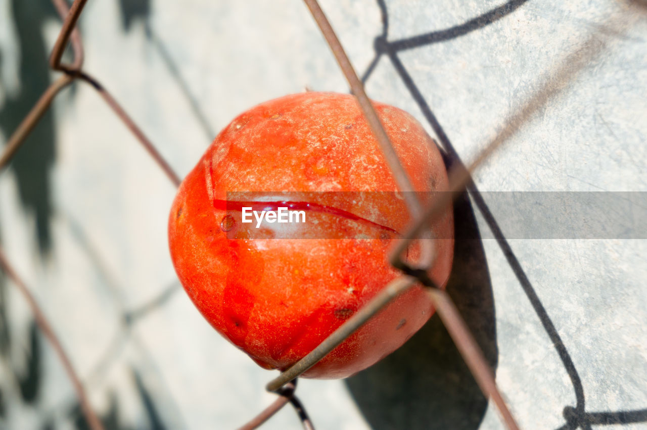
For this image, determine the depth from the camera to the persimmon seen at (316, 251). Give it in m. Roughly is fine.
About 0.15 metres from the camera.
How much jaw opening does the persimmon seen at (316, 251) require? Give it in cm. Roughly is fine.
I'd say 6 centimetres.
